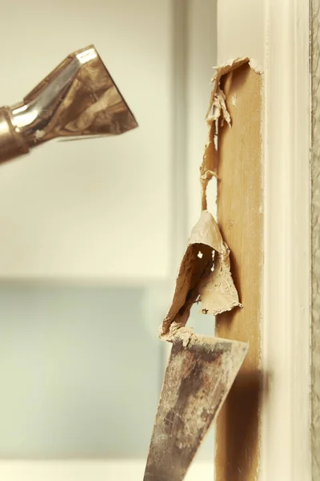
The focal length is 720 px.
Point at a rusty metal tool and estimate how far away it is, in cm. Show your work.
Location: (190, 399)
Endpoints: (159, 479), (215, 338)
Size in the image = √((215 - 159)² + (479 - 338)²) = 152 px
Actual size ≈ 10.0 cm
Distance = focal length × actual size / size in the image = 720 × 10.0 / 152 = 47.4 cm
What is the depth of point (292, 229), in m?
0.45
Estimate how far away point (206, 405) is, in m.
0.46
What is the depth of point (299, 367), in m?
0.44
